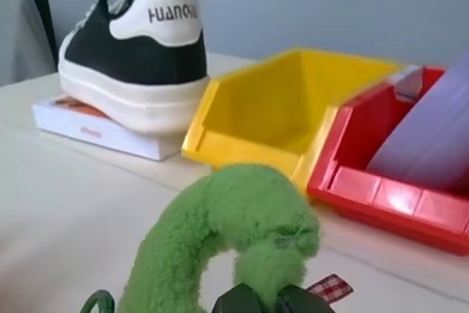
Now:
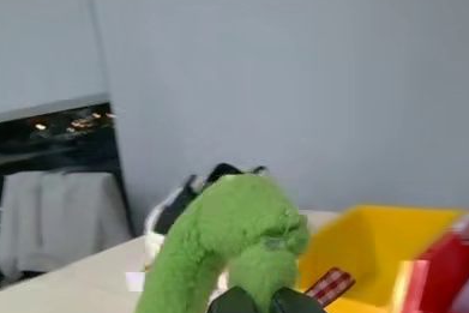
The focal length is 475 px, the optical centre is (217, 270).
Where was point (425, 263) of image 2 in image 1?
[349, 110]
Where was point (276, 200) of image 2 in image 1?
moved
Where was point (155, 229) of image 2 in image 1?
[67, 55]
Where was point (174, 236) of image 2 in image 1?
moved
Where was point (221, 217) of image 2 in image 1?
moved
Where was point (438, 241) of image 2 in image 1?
[369, 90]
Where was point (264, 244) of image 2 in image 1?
moved
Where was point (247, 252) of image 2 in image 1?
moved
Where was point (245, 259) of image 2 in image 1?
moved
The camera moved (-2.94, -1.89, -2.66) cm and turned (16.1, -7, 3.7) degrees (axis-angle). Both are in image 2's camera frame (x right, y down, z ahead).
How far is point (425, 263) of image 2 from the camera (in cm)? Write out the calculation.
Same point in image 1: (349, 110)
Lens distortion: small
Corrected for the turn = (349, 110) rotated by (-16.1, 7, -3.7) degrees = (399, 236)
Shift in y = 236 - 263 = -27 px
Pixels from centre = 236 - 270 = -34 px
Depth = (focal length · move down - pixels from centre · move ahead) / shift = (475 · (-1.89) - (-34) · (-2.66)) / (-27) = (-897.75 - 90.44) / (-27) = -988.19 / (-27) = 36.6 cm
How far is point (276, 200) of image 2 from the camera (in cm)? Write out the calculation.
Same point in image 1: it moved, so can't triangulate
Estimated depth ≈ 11.4 cm
